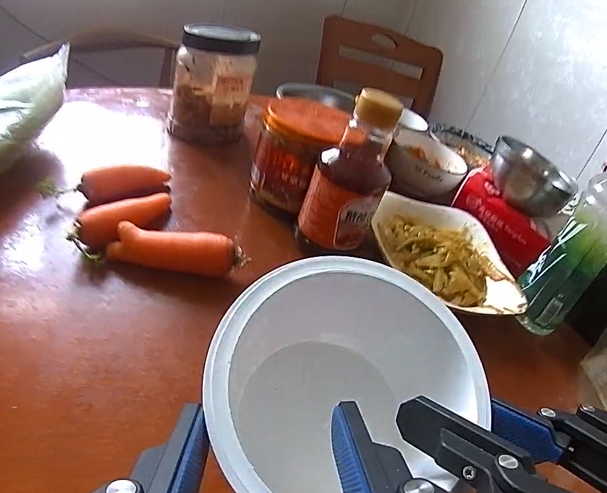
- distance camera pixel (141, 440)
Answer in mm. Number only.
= 196
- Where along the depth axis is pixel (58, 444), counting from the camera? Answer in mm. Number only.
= 175
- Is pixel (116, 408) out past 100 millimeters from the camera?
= Yes
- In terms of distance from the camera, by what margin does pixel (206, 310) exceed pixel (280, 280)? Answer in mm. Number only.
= 140
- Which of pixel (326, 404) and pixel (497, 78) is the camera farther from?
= pixel (497, 78)
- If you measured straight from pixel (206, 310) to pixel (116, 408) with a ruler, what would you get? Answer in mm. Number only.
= 101
